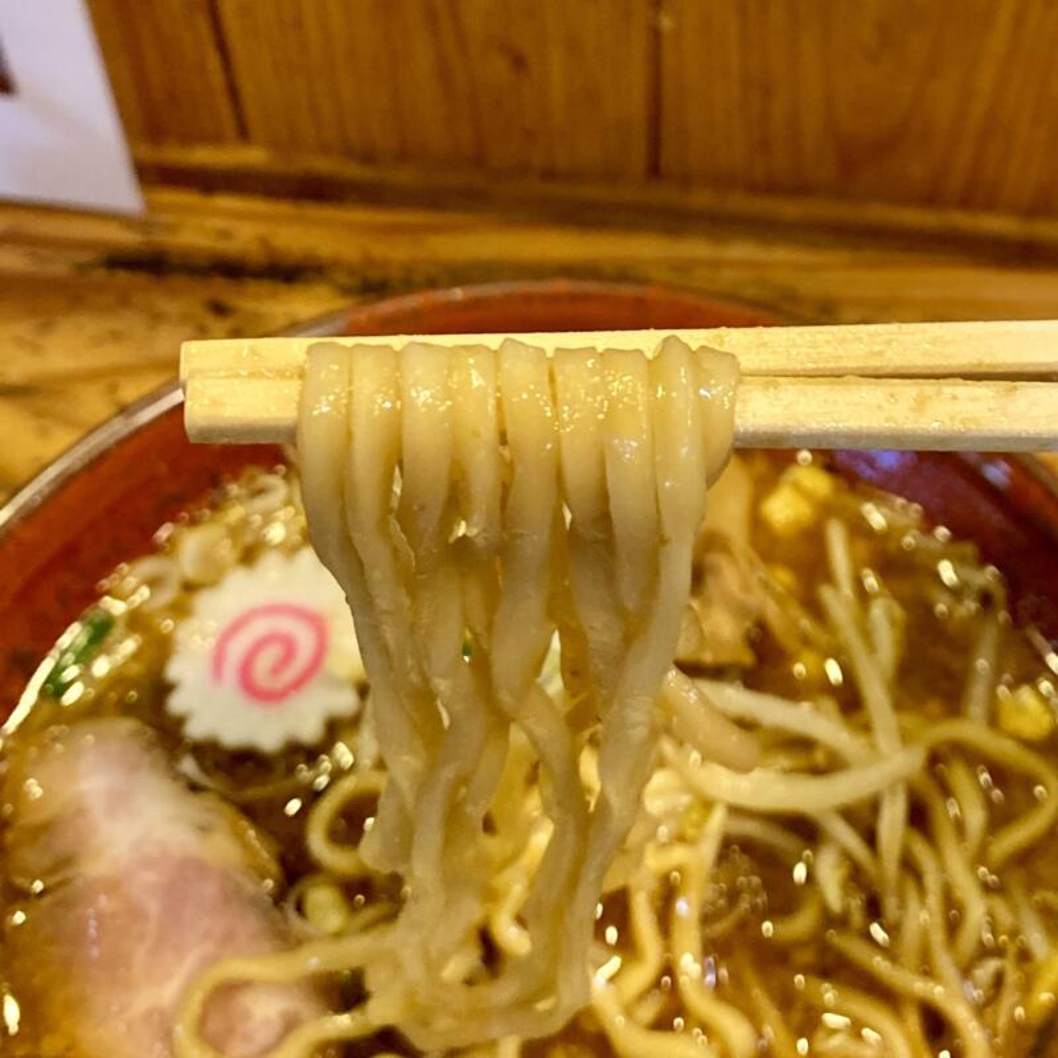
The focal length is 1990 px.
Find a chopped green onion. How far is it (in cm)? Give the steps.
Location: (78, 651)
Endpoints: (49, 693), (105, 610)
Size in the image = √((105 - 49)² + (693 - 610)²) = 100 px
True size ≈ 1.8 cm
Depth = focal length × true size / size in the image = 1990 × 1.8 / 100 = 35.8 cm
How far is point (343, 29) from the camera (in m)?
0.43
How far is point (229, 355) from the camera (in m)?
0.26
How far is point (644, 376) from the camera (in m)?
0.25
